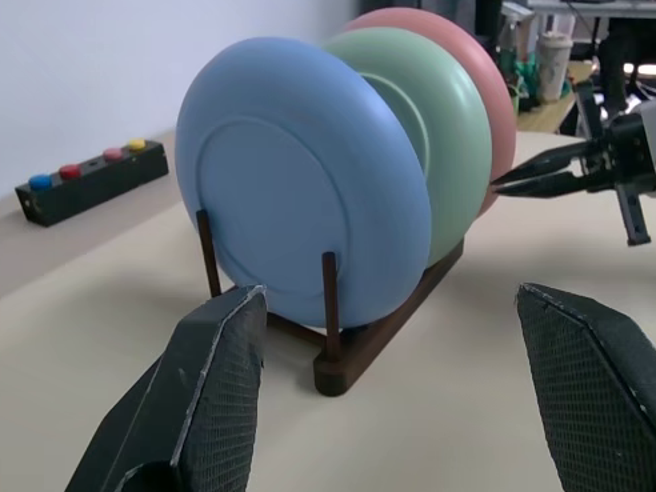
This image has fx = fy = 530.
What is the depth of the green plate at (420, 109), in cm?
32.4
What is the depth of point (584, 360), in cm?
7.4
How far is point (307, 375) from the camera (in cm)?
31.1
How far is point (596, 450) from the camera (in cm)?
7.1
